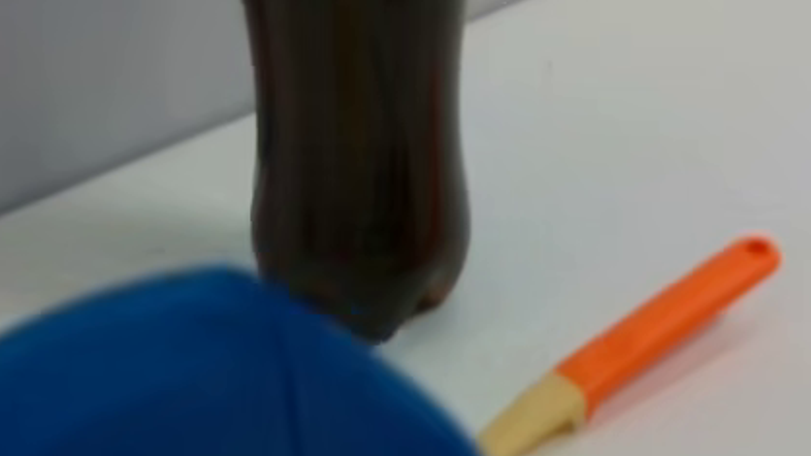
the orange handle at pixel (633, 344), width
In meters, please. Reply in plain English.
In reality, the orange handle at pixel (633, 344) is 0.013 m wide.
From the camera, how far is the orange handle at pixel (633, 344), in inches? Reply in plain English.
From the viewpoint of this photo, the orange handle at pixel (633, 344) is 12.0 in away.
